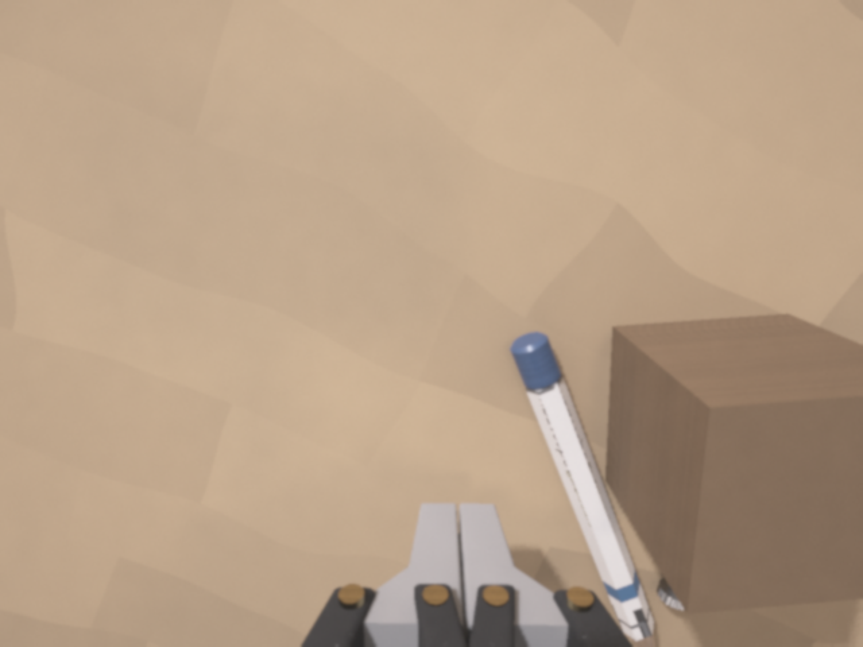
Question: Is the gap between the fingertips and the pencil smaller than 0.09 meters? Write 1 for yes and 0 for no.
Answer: 1

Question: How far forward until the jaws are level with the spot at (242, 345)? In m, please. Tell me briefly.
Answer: Close to 0.018 meters.

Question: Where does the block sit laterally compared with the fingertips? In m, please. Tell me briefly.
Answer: From here, 0.050 meters to the right.

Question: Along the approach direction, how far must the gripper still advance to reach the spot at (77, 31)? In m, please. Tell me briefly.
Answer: Estimated 0.016 meters.

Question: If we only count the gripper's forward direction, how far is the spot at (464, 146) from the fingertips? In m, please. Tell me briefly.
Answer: Approximately 0.020 meters.

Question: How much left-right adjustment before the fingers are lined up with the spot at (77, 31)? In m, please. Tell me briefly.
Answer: Approximately 0.080 meters to the left.

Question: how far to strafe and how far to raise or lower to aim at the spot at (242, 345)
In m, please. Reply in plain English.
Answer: 0.054 meters to the left and 0.040 meters up, then it's aligned.

